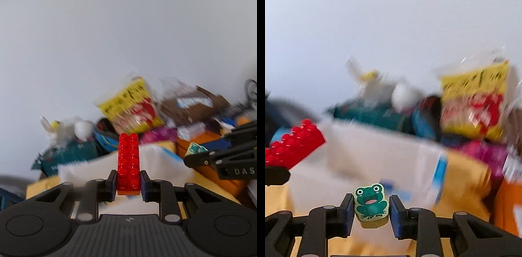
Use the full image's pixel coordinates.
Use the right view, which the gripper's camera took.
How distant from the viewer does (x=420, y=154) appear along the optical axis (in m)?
0.397

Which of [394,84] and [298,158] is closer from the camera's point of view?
[298,158]

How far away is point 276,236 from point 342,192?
0.220 m

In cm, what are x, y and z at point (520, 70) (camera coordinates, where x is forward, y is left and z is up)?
(56.0, -41.5, 19.9)

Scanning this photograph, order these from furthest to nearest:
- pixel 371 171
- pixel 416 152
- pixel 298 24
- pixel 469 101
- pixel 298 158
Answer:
pixel 298 24
pixel 469 101
pixel 371 171
pixel 416 152
pixel 298 158

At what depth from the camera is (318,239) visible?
0.063m

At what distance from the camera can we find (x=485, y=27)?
1.896 ft

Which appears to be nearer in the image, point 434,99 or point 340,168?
point 340,168

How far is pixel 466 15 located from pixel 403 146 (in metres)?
0.518

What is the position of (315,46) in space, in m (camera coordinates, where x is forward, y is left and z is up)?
(0.890, 0.361, 0.405)

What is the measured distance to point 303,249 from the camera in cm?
5.6

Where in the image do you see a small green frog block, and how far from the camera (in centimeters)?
[370,205], 12.6 centimeters

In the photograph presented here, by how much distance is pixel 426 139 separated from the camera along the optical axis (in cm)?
63.0

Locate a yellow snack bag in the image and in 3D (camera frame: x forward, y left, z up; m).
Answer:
(474, 103), at (0.561, -0.235, 0.074)

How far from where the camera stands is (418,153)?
1.304 feet

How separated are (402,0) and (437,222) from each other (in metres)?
0.792

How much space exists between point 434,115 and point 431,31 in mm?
306

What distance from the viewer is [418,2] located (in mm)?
652

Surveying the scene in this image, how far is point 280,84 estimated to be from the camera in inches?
41.67
